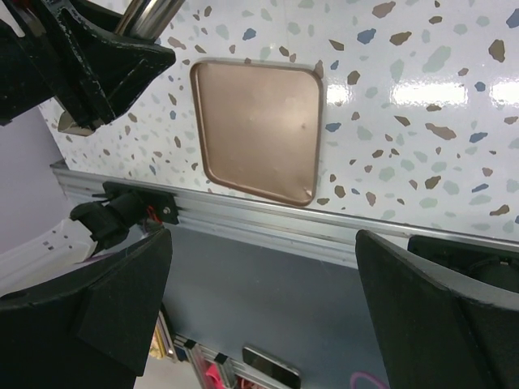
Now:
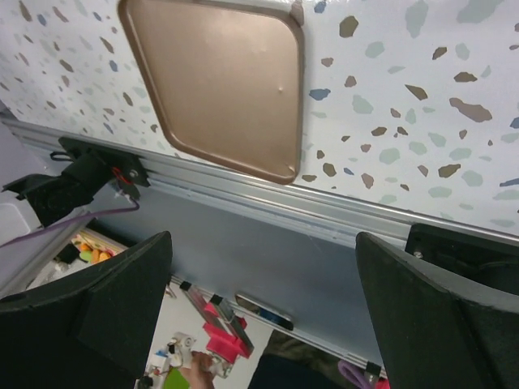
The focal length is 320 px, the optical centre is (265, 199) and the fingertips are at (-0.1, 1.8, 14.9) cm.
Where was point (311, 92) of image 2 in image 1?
[327, 126]
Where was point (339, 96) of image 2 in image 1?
[347, 127]
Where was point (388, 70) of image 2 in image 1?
[381, 106]
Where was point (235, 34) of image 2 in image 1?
[273, 86]
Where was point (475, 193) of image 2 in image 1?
[455, 200]
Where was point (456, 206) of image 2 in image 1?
[442, 215]
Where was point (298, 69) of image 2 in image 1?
[318, 109]
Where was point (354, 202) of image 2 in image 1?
[360, 220]
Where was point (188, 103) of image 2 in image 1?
[229, 142]
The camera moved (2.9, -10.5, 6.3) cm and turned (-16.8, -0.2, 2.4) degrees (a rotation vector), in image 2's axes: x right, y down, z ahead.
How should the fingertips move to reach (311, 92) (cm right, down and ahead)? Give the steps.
Same point in image 1: (327, 126)
Lens distortion: small
With the camera's turn undone = (327, 126) rotated by (16.8, 0.2, -2.4) degrees = (330, 14)
Shift in y = 14 - 92 = -78 px
Pixels from centre = 14 - 199 = -185 px
Depth = (focal length · move down - pixels from centre · move ahead) / shift = (320 · (-10.5) - (-185) · 6.3) / (-78) = (-3360 - (-1165.5)) / (-78) = -2194.5 / (-78) = 28.1 cm
Right of the camera = (x - centre x) · depth / focal length = (311 - 265) · 28.1 / 320 = 4.0 cm
Down from the camera = (y - centre y) · depth / focal length = (92 - 199) · 28.1 / 320 = -9.4 cm
Offset = (right, down, depth) - fingertips = (4.0, -9.4, 28.1) - (-0.1, 1.8, 14.9) = (4.1, -11.2, 13.2) cm
Between the fingers? no
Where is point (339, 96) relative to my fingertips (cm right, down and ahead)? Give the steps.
Same point in image 1: (347, 127)
Lens distortion: small
With the camera's turn undone = (347, 127) rotated by (16.8, 0.2, -2.4) degrees = (353, 14)
Shift in y = 14 - 96 = -82 px
Pixels from centre = 14 - 199 = -185 px
Depth = (focal length · move down - pixels from centre · move ahead) / shift = (320 · (-10.5) - (-185) · 6.3) / (-82) = (-3360 - (-1165.5)) / (-82) = -2194.5 / (-82) = 26.8 cm
Right of the camera = (x - centre x) · depth / focal length = (339 - 265) · 26.8 / 320 = 6.2 cm
Down from the camera = (y - centre y) · depth / focal length = (96 - 199) · 26.8 / 320 = -8.6 cm
Offset = (right, down, depth) - fingertips = (6.2, -8.6, 26.8) - (-0.1, 1.8, 14.9) = (6.3, -10.4, 11.9) cm
Between the fingers? no
